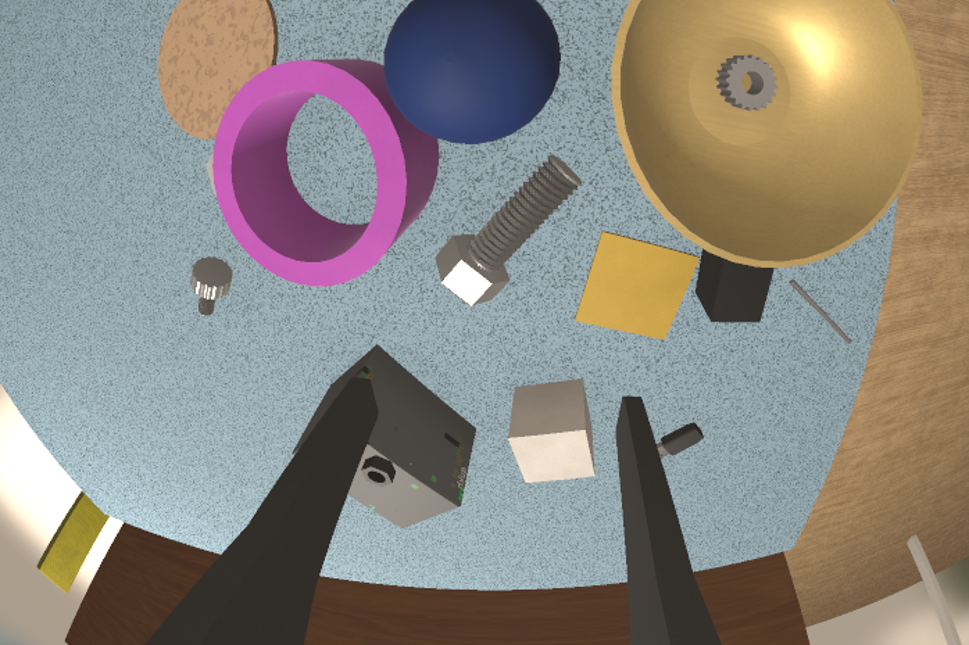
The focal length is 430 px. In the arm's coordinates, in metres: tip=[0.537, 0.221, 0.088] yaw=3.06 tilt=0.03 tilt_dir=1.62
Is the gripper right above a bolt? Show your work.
Bolt: pixel (503, 235)
Spot straight below the gripper: (525, 238)
Error right in the image: about -0.009 m
Error up in the image: about 0.005 m
Image right, in the arm's axes = (cos(yaw), sin(yaw)) = (cos(3.06), sin(3.06)) = (-0.997, 0.082)
Image up, in the arm's axes = (-sin(yaw), cos(yaw)) = (-0.082, -0.997)
Move = error right * image right + error up * image up = -0.009 * (-0.997, 0.082) + 0.005 * (-0.082, -0.997) = (0.009, -0.006) m
Target = tip + move = (0.537, 0.221) + (0.009, -0.006) = (0.546, 0.215) m
Length of the move = sqrt(0.009^2 + (-0.006)^2) = 0.011 m
Lined up (within 0.02 m)? 0.011 < 0.02, so yes
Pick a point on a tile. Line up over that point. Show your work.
Tile: pixel (635, 286)
Spot straight below the gripper: (525, 238)
Error right in the image: about 0.058 m
Error up in the image: about -0.028 m
Image right, in the arm's axes = (cos(yaw), sin(yaw)) = (cos(3.06), sin(3.06)) = (-0.997, 0.082)
Image up, in the arm's axes = (-sin(yaw), cos(yaw)) = (-0.082, -0.997)
Move = error right * image right + error up * image up = 0.058 * (-0.997, 0.082) + (-0.028) * (-0.082, -0.997) = (-0.056, 0.033) m
Target = tip + move = (0.537, 0.221) + (-0.056, 0.033) = (0.481, 0.254) m
Length of the move = sqrt((-0.056)^2 + 0.033^2) = 0.065 m
Lined up before the move (within 0.02 m)? 0.065 >= 0.02, so no
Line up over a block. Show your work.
Block: pixel (732, 289)
Spot straight below the gripper: (525, 238)
Error right in the image: about 0.099 m
Error up in the image: about -0.012 m
Image right, in the arm's axes = (cos(yaw), sin(yaw)) = (cos(3.06), sin(3.06)) = (-0.997, 0.082)
Image up, in the arm's axes = (-sin(yaw), cos(yaw)) = (-0.082, -0.997)
Move = error right * image right + error up * image up = 0.099 * (-0.997, 0.082) + (-0.012) * (-0.082, -0.997) = (-0.098, 0.020) m
Target = tip + move = (0.537, 0.221) + (-0.098, 0.020) = (0.439, 0.241) m
Length of the move = sqrt((-0.098)^2 + 0.020^2) = 0.100 m
Lined up before the move (within 0.02 m)? 0.100 >= 0.02, so no
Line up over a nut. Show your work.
Nut: pixel (379, 466)
Spot straight below the gripper: (525, 238)
Error right in the image: about -0.074 m
Error up in the image: about -0.104 m
Image right, in the arm's axes = (cos(yaw), sin(yaw)) = (cos(3.06), sin(3.06)) = (-0.997, 0.082)
Image up, in the arm's axes = (-sin(yaw), cos(yaw)) = (-0.082, -0.997)
Move = error right * image right + error up * image up = -0.074 * (-0.997, 0.082) + (-0.104) * (-0.082, -0.997) = (0.082, 0.098) m
Target = tip + move = (0.537, 0.221) + (0.082, 0.098) = (0.619, 0.319) m
Length of the move = sqrt(0.082^2 + 0.098^2) = 0.128 m
Lined up before the move (within 0.02 m)? 0.128 >= 0.02, so no
